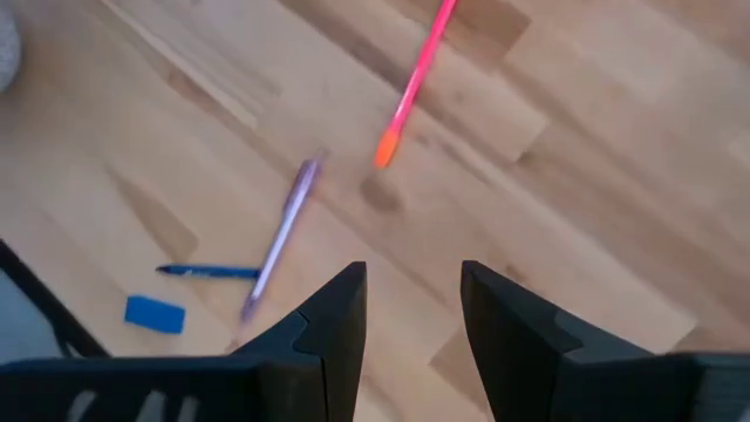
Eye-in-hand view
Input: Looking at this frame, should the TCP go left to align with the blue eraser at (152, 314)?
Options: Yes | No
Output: Yes
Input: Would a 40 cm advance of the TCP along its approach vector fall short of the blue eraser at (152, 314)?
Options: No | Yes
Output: No
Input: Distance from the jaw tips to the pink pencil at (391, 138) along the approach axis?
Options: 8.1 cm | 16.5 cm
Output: 16.5 cm
